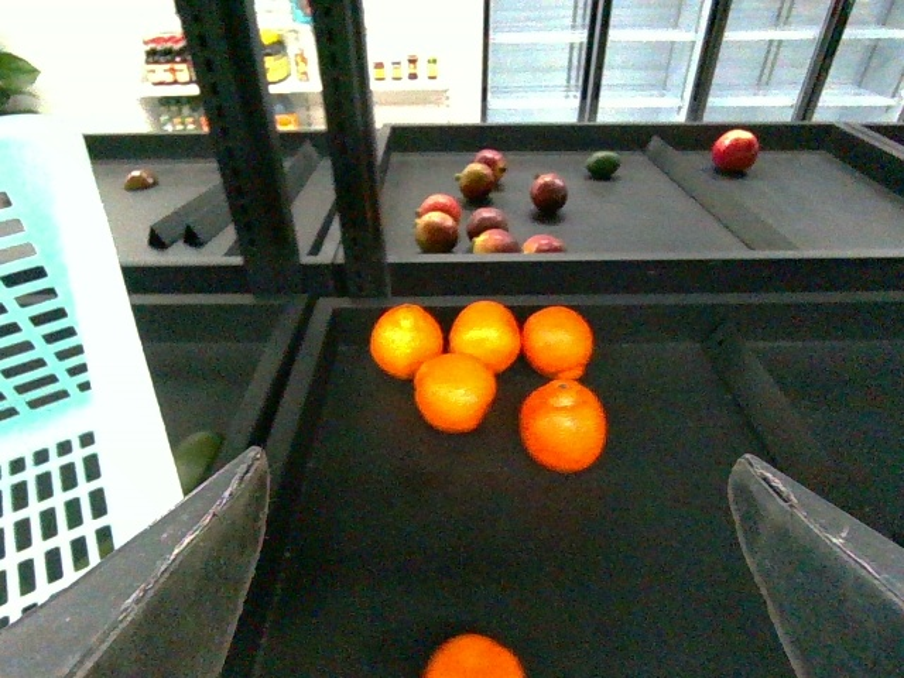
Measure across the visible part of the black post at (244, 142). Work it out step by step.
Real span: about 7.5 cm
Opposite edges: (215, 150), (277, 134)
Span in pixels = sqrt((277 - 215)^2 + (150 - 134)^2) = 64 px
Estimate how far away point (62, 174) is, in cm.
28.7
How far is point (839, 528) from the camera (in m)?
0.078
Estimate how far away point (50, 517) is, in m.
0.346
